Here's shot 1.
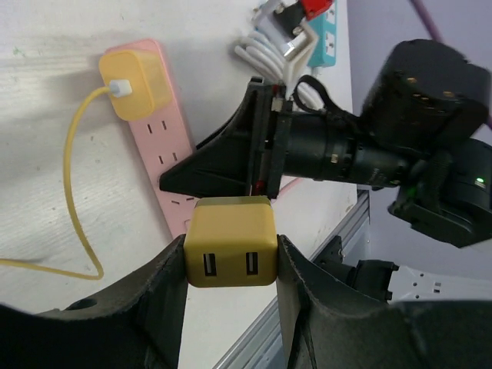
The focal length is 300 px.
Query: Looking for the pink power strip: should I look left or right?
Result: Left.
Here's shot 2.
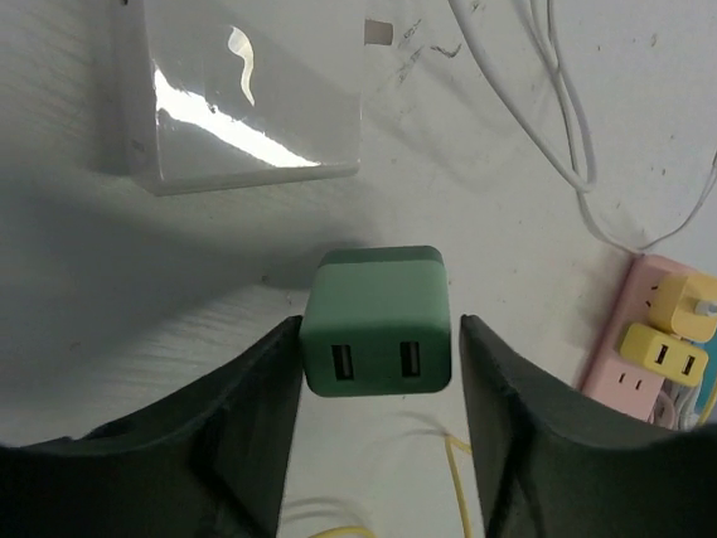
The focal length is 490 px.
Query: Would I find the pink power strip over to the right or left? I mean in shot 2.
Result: Right.
